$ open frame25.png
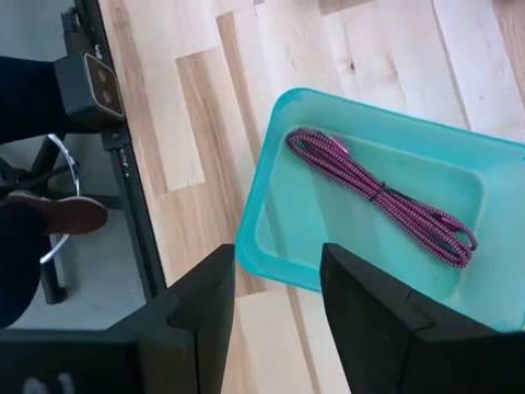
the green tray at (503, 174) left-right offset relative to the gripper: right by 18 centimeters
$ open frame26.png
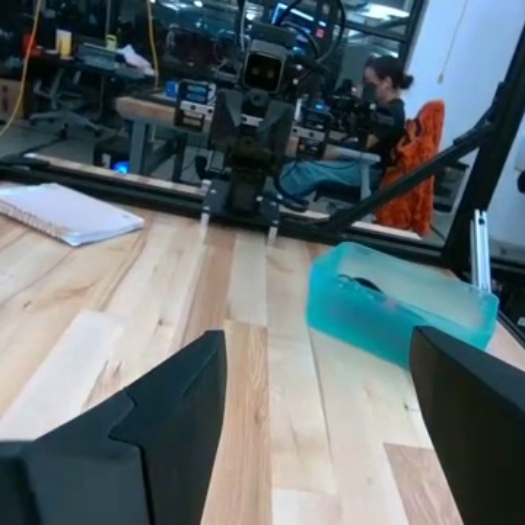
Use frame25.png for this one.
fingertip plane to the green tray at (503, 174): 16 centimeters
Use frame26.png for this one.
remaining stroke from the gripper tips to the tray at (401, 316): 32 centimeters
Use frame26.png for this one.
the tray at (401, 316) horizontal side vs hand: right
